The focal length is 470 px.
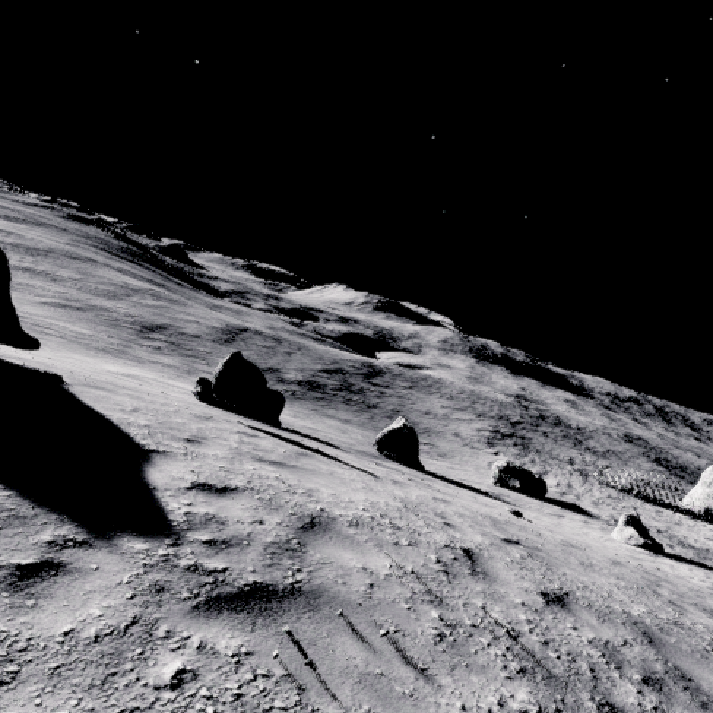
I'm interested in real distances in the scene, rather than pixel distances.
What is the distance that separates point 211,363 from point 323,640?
37.7m

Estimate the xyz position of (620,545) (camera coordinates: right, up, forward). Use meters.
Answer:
(9.57, -6.98, 17.26)

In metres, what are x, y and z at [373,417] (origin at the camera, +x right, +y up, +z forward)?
(1.39, -5.61, 41.74)

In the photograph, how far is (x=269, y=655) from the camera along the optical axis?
2.65 m

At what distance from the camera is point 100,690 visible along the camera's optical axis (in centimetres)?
201

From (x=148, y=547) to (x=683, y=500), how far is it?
5322cm

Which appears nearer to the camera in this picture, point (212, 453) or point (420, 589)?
point (420, 589)

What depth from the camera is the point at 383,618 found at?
355 cm

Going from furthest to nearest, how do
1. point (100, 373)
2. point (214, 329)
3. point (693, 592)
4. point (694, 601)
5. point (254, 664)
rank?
point (214, 329)
point (100, 373)
point (693, 592)
point (694, 601)
point (254, 664)

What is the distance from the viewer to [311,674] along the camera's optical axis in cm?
264

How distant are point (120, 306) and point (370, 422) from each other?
2990 cm

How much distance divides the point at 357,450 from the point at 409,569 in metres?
15.7

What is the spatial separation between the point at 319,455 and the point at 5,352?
25.0 ft

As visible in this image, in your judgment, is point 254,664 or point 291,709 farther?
point 254,664

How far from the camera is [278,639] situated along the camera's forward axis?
9.26 feet

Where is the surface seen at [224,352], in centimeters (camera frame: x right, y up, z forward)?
(-1279, 16, 4433)

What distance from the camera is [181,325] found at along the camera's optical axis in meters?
50.0

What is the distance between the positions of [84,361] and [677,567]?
23.3m

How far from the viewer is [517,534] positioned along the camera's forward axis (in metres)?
8.91

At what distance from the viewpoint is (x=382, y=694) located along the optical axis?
2.71m

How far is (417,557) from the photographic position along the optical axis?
5062mm

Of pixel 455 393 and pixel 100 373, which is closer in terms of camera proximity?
pixel 100 373

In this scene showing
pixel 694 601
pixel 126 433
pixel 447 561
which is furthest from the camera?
pixel 694 601
